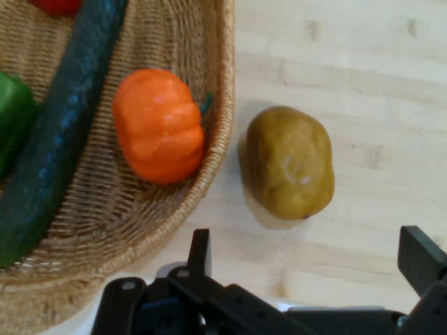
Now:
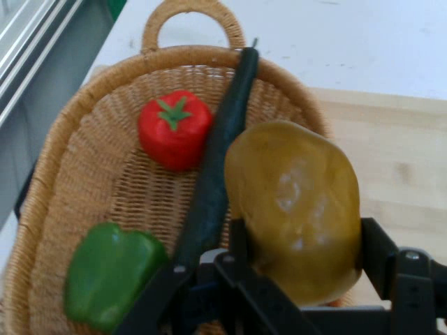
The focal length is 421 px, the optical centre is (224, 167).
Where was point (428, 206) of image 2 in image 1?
[330, 64]
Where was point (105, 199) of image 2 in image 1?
out of view
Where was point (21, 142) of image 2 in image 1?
out of view
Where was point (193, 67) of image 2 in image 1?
out of view
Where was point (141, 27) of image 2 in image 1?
out of view
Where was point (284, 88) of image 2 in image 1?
out of view
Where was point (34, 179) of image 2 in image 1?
out of view
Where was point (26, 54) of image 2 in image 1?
out of view
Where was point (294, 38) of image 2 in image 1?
out of view
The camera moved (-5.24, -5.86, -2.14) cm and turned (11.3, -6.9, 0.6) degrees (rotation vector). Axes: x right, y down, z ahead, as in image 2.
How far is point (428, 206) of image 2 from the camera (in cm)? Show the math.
In image 1: (330, 64)
Lens distortion: small
Without the rotation = (330, 64) rotated by (-11.3, 6.9, -0.6) degrees = (381, 145)
Shift in y = 145 − 206 = -61 px
Pixels from centre = 145 − 167 = -22 px
Depth = (focal length × move down − pixels from centre × move ahead) / shift = (421 × (-5.86) − (-22) × (-2.14)) / (-61) = (-2467.06 − 47.08) / (-61) = -2514.14 / (-61) = 41.2 cm
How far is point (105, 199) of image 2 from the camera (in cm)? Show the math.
In image 1: out of view, so can't triangulate
Estimated depth ≈ 42.7 cm
